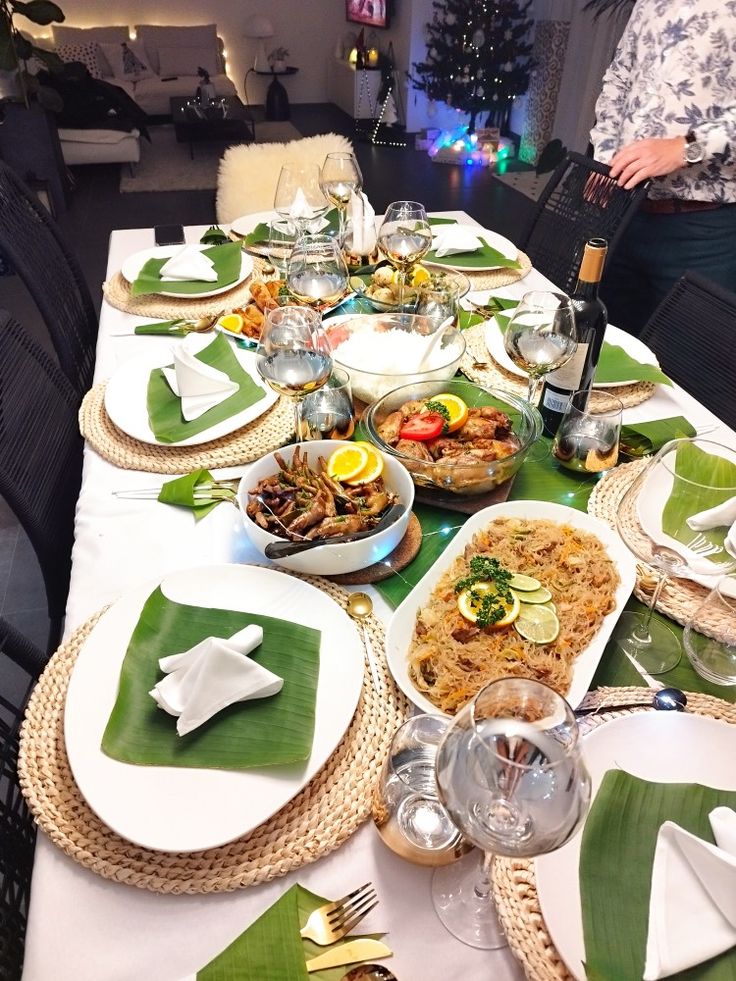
Relative to the camera, the dark wine bottle sits at a depth of 114.4 centimetres.
The picture puts the platter of noodles at a depth of 88.6 centimetres.
Between the white dinner plate located at (192, 789) and pixel (204, 458), the lens is nearest to the white dinner plate located at (192, 789).
The camera is separated from the wine glass located at (506, 794) by 65.5 centimetres.
Between pixel (63, 808) and pixel (639, 684), the lens is nearest to pixel (63, 808).
Seen from the camera, pixel (605, 810) lies at a depth of 73.1 centimetres.
The platter of noodles located at (512, 605) lies at a distance from the wine glass located at (506, 794) of about 25.8 centimetres.
